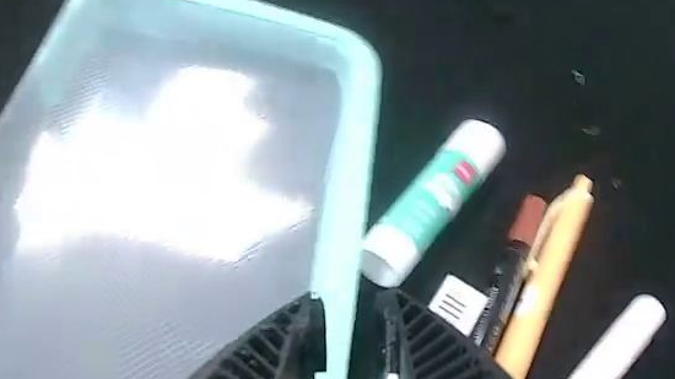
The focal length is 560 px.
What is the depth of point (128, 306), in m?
0.18
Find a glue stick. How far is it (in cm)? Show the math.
Location: (406, 229)
Opposite edges: (409, 185), (451, 219)
Size in pixels = √((451 - 409)² + (219 - 185)²) = 54 px
True size ≈ 2.1 cm
Depth = focal length · true size / size in pixels = 560 · 2.1 / 54 = 21.8 cm
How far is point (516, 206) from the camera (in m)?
0.23
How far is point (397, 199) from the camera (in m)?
0.22
